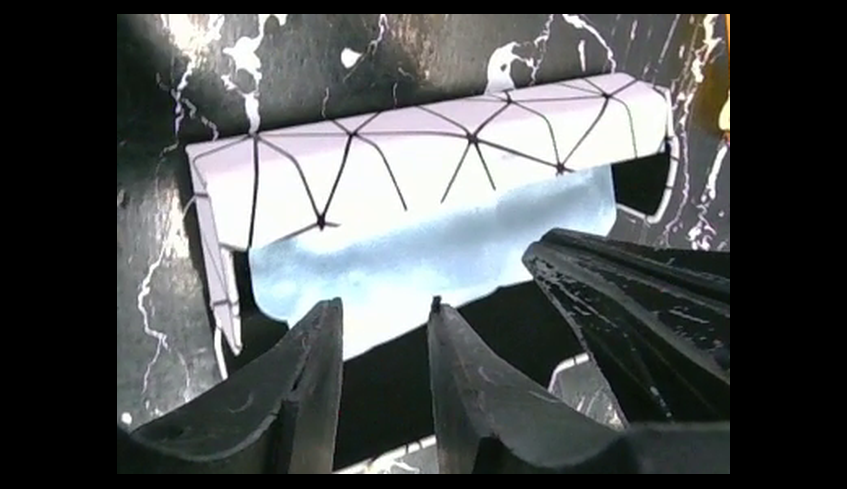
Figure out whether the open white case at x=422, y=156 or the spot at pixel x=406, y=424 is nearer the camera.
The open white case at x=422, y=156.

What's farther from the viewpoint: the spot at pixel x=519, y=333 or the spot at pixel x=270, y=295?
The spot at pixel x=519, y=333.

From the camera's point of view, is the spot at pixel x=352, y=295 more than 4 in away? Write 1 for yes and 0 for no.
1

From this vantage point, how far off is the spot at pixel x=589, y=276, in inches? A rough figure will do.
~7 in.

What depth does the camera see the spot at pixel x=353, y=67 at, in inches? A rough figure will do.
~7 in.

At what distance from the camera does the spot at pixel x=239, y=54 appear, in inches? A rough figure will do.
~7 in.

